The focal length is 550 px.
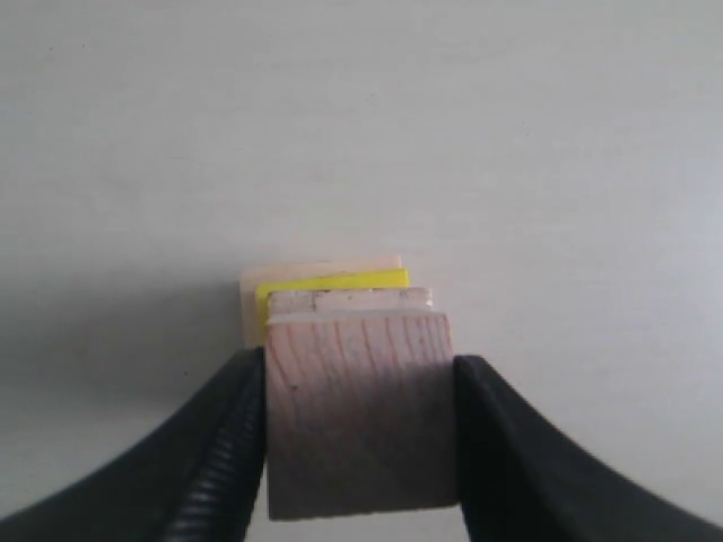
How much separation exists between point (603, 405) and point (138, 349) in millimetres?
296

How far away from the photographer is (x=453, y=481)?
0.07 m

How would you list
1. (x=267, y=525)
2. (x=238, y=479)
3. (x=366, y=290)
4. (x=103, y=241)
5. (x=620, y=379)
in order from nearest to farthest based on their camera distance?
(x=267, y=525)
(x=238, y=479)
(x=366, y=290)
(x=103, y=241)
(x=620, y=379)

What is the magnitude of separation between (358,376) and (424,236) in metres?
0.26

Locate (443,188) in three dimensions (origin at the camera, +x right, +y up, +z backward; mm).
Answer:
(56, 39, -369)

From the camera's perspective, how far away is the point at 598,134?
1.266ft

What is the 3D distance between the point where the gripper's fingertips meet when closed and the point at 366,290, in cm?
4.9

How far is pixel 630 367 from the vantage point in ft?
1.22

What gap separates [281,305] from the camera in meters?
0.16

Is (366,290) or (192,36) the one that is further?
(192,36)

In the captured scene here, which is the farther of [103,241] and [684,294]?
[684,294]

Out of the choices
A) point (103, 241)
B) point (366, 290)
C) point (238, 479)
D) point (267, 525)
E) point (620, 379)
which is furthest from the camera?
point (620, 379)

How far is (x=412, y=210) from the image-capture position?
1.196ft

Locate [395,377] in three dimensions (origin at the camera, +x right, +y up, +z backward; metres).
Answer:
(0.007, -0.026, -0.111)

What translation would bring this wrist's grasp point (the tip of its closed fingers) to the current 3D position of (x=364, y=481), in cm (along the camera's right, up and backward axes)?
(-0.1, -1.2, 1.5)

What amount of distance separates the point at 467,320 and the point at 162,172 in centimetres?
21.5

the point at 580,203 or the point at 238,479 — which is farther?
the point at 580,203

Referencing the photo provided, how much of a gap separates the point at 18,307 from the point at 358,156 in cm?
22.3

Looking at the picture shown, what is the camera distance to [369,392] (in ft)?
0.32

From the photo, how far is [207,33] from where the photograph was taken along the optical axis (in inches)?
14.18

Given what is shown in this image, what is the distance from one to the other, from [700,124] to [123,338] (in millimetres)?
411

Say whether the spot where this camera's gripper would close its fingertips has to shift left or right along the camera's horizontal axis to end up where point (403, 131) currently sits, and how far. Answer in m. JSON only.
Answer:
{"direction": "right", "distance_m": 0.028}

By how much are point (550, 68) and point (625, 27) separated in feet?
0.21

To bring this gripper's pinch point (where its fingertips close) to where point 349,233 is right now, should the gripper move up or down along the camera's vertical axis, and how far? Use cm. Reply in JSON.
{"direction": "up", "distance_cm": 4.0}

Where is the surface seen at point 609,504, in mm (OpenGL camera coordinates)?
(30, -31, -67)

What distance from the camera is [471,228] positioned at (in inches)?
14.50

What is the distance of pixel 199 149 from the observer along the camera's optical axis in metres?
0.35
